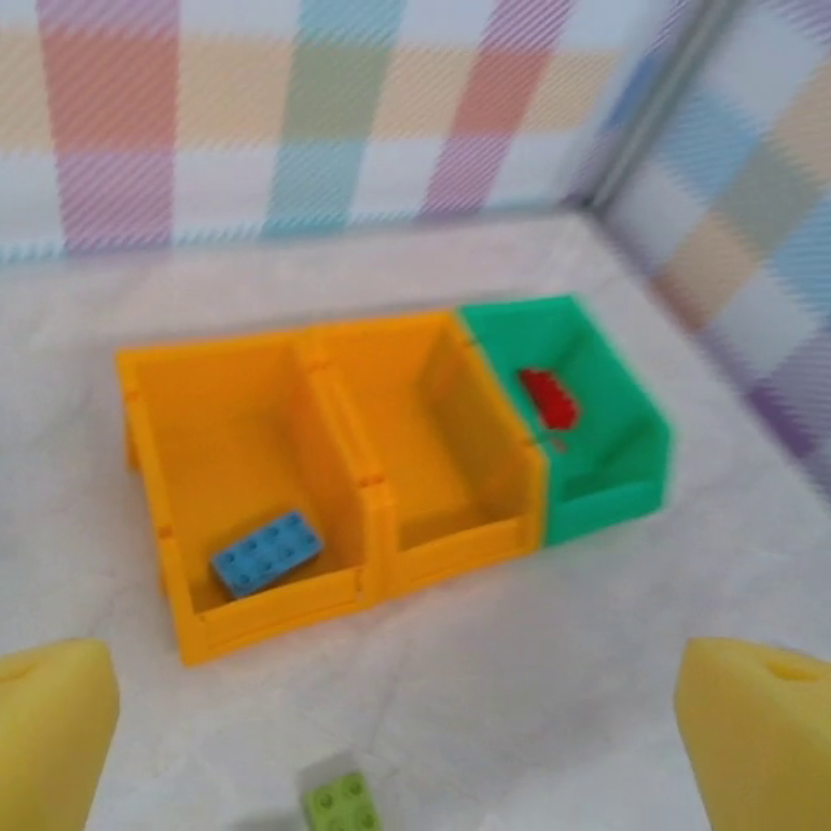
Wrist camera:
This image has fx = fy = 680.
the lone lime brick at pixel (343,800) alignment move from the gripper's centerline	1 in left, 10 in down
gripper approach offset of the lone lime brick at pixel (343,800)	6 in
gripper advance to level with the green bin at pixel (608,494)	14 in
lateral correction for the green bin at pixel (608,494)	6 in right
